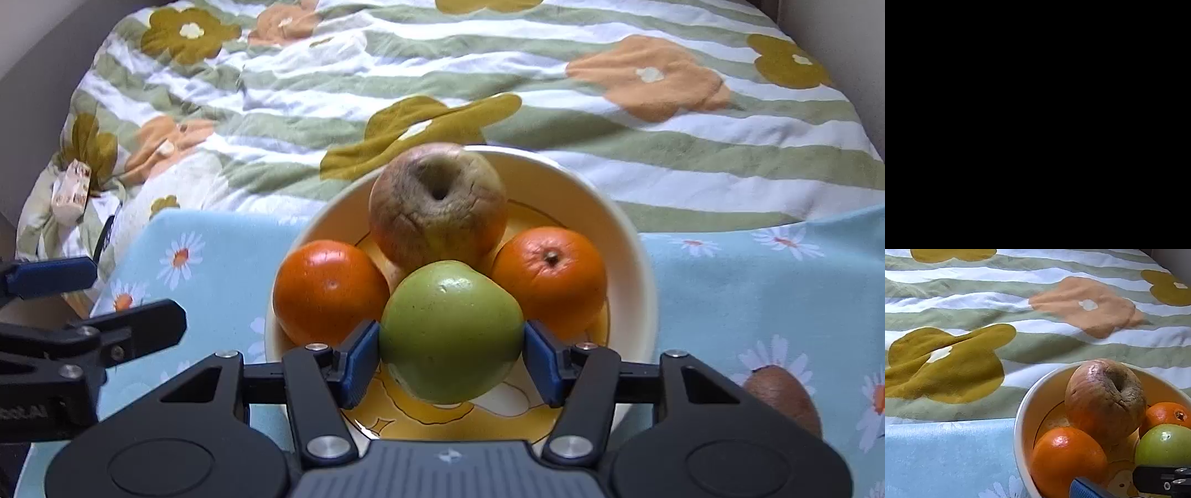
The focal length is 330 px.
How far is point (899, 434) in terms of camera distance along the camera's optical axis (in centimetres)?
26.7

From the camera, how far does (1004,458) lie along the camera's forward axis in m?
0.269

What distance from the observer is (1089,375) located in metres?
0.261

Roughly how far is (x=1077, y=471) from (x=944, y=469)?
11.0 centimetres

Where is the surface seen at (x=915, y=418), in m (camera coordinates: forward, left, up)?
(0.480, 0.187, -0.068)

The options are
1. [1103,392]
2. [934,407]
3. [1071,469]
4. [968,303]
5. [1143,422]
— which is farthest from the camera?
[968,303]

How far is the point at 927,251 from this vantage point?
913 millimetres

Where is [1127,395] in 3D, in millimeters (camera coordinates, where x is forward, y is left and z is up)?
(260, -72, -17)

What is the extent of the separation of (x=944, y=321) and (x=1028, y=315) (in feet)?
0.624

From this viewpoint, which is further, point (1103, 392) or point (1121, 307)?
point (1121, 307)

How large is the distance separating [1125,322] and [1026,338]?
281mm

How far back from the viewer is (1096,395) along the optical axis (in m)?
0.250

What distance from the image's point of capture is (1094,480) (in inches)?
8.46

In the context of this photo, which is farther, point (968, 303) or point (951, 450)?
point (968, 303)

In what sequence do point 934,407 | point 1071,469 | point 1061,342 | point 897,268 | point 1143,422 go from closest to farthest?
point 1071,469 < point 1143,422 < point 934,407 < point 1061,342 < point 897,268

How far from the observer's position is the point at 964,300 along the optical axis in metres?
0.764

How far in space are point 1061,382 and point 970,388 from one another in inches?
11.18

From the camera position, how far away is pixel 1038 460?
8.66 inches

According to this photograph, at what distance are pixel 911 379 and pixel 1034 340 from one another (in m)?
0.247

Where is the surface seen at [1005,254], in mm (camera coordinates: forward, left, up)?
(948, 86, 356)

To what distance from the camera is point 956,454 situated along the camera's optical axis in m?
0.264

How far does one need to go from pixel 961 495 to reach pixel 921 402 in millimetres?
302

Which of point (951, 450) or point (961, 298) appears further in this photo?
point (961, 298)
